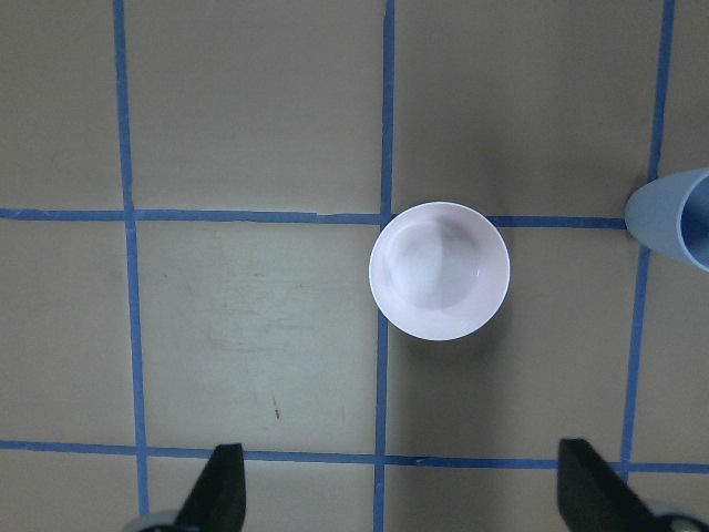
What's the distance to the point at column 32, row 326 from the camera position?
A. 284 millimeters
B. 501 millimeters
B.
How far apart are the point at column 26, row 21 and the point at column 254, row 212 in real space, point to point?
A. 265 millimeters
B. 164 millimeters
A.
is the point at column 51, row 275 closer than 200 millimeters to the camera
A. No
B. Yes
A.
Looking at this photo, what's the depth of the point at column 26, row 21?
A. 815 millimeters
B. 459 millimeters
B.
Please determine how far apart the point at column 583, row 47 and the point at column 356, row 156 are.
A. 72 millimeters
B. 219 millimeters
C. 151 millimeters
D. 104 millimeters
B.
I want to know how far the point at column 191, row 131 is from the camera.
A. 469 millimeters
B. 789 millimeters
A.
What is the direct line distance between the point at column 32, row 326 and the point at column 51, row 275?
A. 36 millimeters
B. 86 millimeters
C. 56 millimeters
C.
